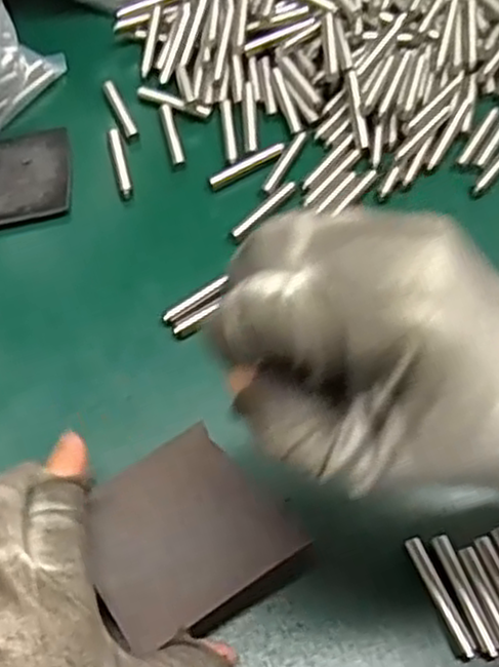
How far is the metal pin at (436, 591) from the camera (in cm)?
30.0
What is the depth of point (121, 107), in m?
0.443
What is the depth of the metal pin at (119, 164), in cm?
42.4
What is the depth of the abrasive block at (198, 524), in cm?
30.8
